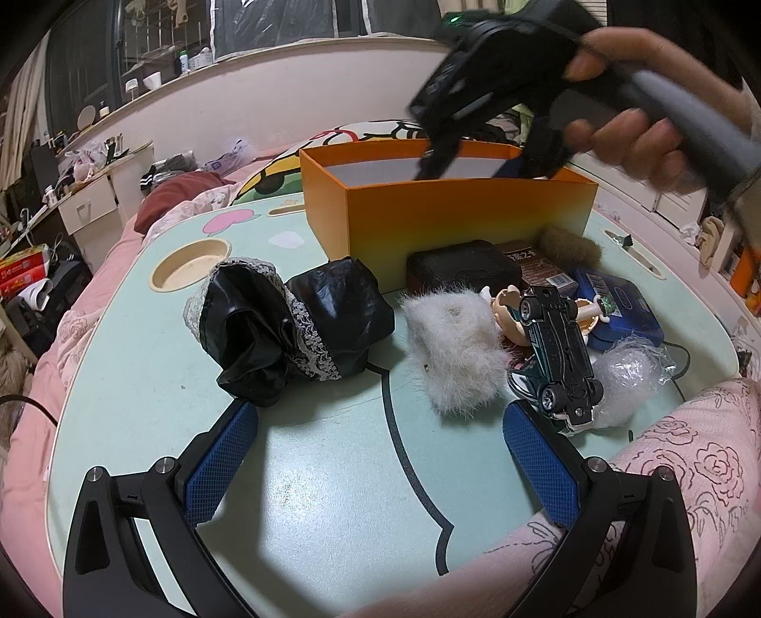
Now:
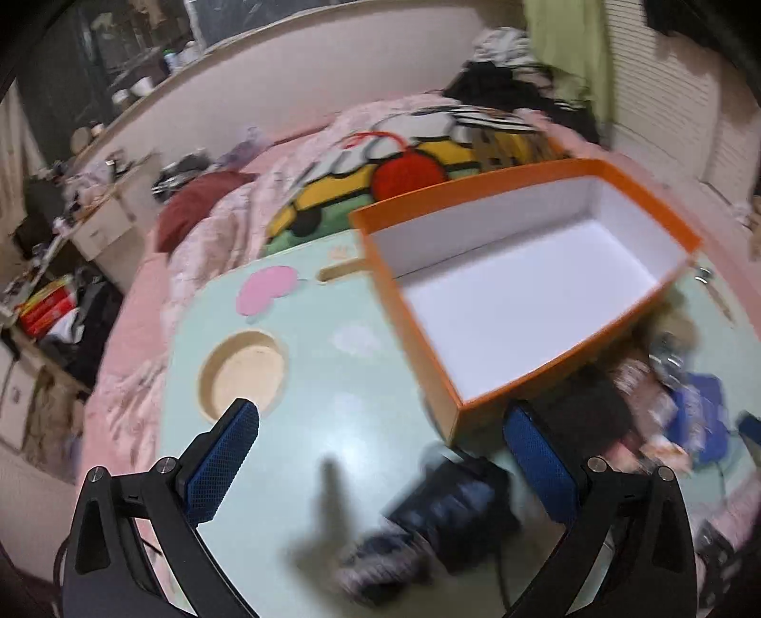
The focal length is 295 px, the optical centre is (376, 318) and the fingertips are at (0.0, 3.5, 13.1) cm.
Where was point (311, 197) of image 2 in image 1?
[278, 167]
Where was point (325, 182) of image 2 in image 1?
[291, 158]
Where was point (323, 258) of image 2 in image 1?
[277, 205]
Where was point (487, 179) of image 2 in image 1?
[419, 143]
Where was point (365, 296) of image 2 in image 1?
[302, 221]
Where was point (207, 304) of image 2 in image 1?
[176, 233]
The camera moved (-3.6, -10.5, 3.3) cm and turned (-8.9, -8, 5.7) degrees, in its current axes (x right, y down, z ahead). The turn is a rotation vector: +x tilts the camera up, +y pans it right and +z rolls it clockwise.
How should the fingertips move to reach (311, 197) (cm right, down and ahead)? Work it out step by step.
Same point in image 1: (278, 167)
Lens distortion: too large to triangulate
Depth ≈ 26.4 cm
Right of the camera ≈ -6.3 cm
Down from the camera ≈ -11.8 cm
From the fingertips = (right, down, depth) − fingertips = (-6.3, -11.8, 26.4) − (0.0, 3.5, 13.1) = (-6.3, -15.3, 13.3) cm
Between the fingers? no
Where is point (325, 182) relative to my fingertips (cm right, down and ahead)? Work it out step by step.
Same point in image 1: (291, 158)
Lens distortion: too large to triangulate
Depth ≈ 26.5 cm
Right of the camera ≈ -5.0 cm
Down from the camera ≈ -13.4 cm
From the fingertips = (right, down, depth) − fingertips = (-5.0, -13.4, 26.5) − (0.0, 3.5, 13.1) = (-5.0, -16.9, 13.4) cm
Between the fingers? no
